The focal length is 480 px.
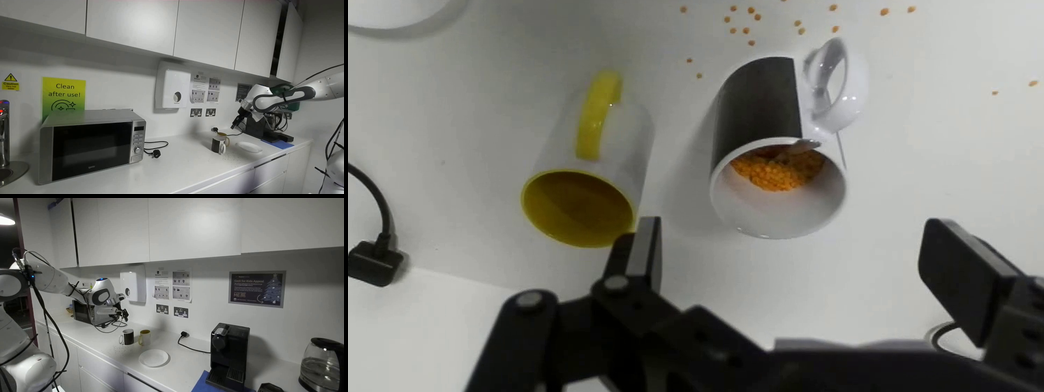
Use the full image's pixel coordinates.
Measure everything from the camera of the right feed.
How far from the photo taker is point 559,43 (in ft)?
1.155

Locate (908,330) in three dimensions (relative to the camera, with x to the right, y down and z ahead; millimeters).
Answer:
(265, 167, 603)

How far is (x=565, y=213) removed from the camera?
1.138 ft

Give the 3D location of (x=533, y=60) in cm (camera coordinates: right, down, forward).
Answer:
(-12.5, -10.5, 36.3)

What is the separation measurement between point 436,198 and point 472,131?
113 mm

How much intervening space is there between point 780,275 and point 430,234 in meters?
0.393

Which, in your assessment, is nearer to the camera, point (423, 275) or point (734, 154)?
point (734, 154)

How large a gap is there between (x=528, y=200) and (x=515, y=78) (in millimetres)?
118

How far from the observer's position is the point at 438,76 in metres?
0.381

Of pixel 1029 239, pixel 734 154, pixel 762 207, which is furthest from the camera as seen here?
pixel 1029 239

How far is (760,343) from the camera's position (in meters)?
0.648

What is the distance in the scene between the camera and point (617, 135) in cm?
34.0

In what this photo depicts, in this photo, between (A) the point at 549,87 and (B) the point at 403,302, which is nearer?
(A) the point at 549,87

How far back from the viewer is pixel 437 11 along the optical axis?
1.117 ft

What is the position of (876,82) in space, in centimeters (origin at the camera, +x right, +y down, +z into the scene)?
(13.5, -8.5, 35.6)

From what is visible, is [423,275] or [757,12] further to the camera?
[423,275]

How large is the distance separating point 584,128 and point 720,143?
0.289ft

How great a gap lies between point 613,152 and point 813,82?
144mm

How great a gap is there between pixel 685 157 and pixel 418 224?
12.39 inches

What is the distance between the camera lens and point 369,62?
0.376m

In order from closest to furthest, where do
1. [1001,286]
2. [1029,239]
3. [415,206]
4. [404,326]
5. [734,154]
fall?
1. [1001,286]
2. [734,154]
3. [1029,239]
4. [415,206]
5. [404,326]

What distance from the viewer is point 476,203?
489 millimetres

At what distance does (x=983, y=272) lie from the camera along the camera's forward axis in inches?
4.99
